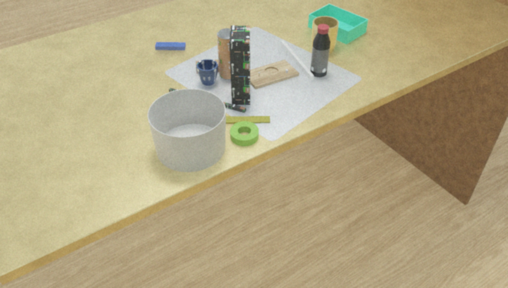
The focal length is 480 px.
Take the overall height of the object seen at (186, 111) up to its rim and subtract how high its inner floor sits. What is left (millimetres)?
102 millimeters
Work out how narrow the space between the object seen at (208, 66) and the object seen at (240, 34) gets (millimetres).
44 millimeters
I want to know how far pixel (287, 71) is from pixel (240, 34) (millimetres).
236 millimeters
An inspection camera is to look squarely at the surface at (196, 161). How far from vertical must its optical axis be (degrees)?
87 degrees
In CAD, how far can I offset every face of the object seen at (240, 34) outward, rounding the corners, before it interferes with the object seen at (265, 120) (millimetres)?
50 millimeters
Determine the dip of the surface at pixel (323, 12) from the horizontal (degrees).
90 degrees
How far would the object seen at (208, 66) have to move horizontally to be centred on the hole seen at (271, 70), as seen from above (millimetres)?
179 millimeters
